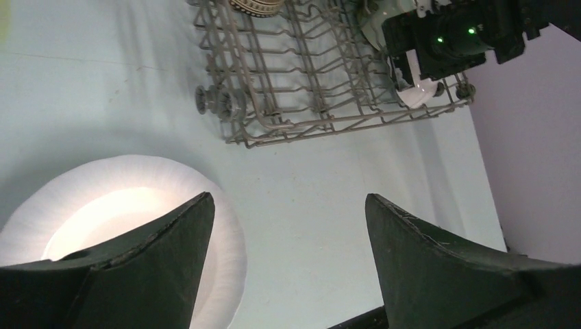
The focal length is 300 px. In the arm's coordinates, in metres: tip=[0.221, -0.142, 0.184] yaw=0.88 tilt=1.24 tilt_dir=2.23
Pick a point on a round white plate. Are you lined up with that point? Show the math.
Round white plate: pixel (118, 192)
Going straight down, the gripper lands at: (190, 227)
Offset right in the picture ≈ -0.068 m
Offset up in the picture ≈ 0.028 m
Picture right, in the arm's axes = (cos(yaw), sin(yaw)) = (cos(0.88), sin(0.88)) = (0.637, 0.771)
Picture up, in the arm's axes = (-sin(yaw), cos(yaw)) = (-0.771, 0.637)
Move = offset right × picture right + offset up × picture up = -0.068 × (0.637, 0.771) + 0.028 × (-0.771, 0.637) = (-0.065, -0.035) m
New position = tip + move = (0.221, -0.142) + (-0.065, -0.035) = (0.156, -0.177) m
Distance to move = √((-0.065)² + (-0.035)²) = 0.074 m
Lined up (within 0.02 m)? 0.074 ≥ 0.02, so no
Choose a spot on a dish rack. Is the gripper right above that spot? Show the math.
Dish rack: pixel (301, 85)
Going straight down, the gripper lands at: (190, 227)
Offset right in the picture ≈ 0.134 m
Offset up in the picture ≈ 0.205 m
Picture right, in the arm's axes = (cos(yaw), sin(yaw)) = (cos(0.88), sin(0.88)) = (0.637, 0.771)
Picture up, in the arm's axes = (-sin(yaw), cos(yaw)) = (-0.771, 0.637)
Move = offset right × picture right + offset up × picture up = 0.134 × (0.637, 0.771) + 0.205 × (-0.771, 0.637) = (-0.073, 0.234) m
New position = tip + move = (0.221, -0.142) + (-0.073, 0.234) = (0.148, 0.092) m
Distance to move = √((-0.073)² + 0.234²) = 0.245 m
Lined up (within 0.02 m)? 0.245 ≥ 0.02, so no
